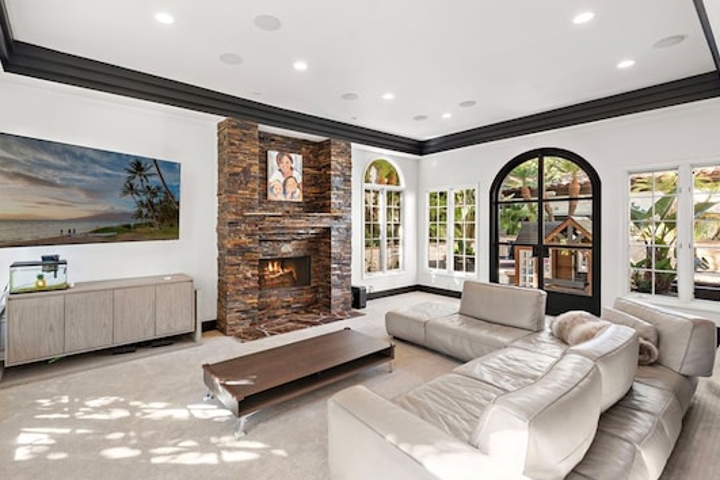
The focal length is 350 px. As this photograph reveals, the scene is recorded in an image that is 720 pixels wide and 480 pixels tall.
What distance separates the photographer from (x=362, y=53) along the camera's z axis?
11.0 feet

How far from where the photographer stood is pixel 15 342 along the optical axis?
293 cm

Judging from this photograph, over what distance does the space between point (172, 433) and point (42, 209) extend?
9.06 ft

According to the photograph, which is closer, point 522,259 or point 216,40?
point 216,40

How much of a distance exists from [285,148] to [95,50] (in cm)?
278

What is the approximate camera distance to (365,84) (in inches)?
163

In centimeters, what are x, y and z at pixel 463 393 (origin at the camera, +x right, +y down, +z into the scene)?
(64, 97, 233)

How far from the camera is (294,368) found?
286 centimetres

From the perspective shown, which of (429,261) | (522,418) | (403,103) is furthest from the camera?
(429,261)

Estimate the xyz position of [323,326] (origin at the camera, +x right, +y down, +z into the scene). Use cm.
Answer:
(-55, 122, 505)

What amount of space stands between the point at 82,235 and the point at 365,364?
3339 mm

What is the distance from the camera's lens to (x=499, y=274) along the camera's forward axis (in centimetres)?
657

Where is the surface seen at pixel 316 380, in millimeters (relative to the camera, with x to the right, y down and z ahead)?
(-376, 1158, 2950)

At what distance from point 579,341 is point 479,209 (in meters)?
4.12

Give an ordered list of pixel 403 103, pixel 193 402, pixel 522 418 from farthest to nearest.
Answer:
1. pixel 403 103
2. pixel 193 402
3. pixel 522 418

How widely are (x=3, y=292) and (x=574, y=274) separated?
7317 mm

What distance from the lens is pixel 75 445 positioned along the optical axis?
2.21 metres

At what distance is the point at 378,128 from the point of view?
20.0 feet

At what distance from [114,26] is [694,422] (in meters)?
5.40

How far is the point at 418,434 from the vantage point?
145cm

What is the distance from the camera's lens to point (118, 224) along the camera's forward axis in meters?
3.88

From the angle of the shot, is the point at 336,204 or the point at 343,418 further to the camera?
the point at 336,204

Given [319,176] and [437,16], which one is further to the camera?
[319,176]
